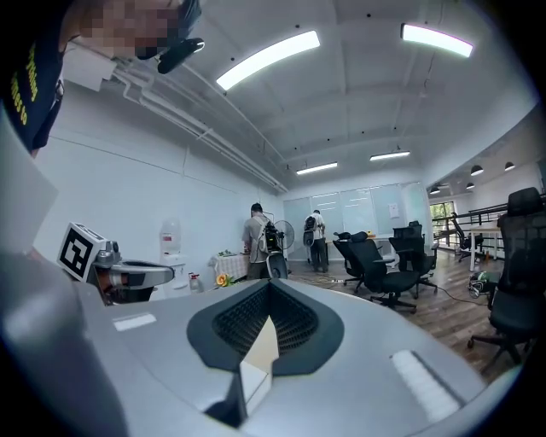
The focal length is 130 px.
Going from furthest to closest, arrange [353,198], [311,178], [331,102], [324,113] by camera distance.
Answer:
[311,178], [353,198], [324,113], [331,102]

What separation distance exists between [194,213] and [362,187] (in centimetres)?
481.5

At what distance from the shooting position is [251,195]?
3555 millimetres

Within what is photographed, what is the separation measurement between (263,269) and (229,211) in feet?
5.25

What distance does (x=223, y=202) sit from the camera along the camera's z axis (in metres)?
2.63

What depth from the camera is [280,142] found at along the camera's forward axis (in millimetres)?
3498

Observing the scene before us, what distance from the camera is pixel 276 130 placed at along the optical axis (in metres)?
2.99

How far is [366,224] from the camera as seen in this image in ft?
12.00

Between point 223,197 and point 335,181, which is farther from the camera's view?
point 335,181

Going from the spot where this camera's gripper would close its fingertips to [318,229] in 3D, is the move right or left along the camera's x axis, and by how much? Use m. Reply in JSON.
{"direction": "right", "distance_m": 1.164}

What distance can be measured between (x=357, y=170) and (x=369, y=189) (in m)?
0.77

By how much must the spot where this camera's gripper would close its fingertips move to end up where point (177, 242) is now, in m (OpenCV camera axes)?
(-1.281, 0.313, 1.368)

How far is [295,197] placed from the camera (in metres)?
4.84

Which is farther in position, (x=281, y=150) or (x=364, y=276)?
(x=281, y=150)

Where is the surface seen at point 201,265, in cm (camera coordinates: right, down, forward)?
(-123.4, 85.7, 198.4)

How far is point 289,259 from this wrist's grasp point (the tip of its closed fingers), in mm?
4903

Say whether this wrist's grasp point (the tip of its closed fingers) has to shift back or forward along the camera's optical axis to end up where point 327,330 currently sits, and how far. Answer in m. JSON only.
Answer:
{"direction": "back", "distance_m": 0.047}

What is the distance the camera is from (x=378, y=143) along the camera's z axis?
3039 millimetres

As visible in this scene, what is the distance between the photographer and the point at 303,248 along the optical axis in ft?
14.82

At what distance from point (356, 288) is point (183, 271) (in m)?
2.66

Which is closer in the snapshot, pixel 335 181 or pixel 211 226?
pixel 211 226

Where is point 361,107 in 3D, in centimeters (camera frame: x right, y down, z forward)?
(202.7, -247.4, 208.0)

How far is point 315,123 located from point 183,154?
9.954 ft

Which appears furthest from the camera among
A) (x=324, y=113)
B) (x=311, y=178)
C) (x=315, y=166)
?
(x=311, y=178)

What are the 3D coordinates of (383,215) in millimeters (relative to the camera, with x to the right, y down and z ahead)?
(3586, -3, 3427)

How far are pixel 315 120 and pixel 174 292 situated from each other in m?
4.29

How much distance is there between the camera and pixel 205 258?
207.4 cm
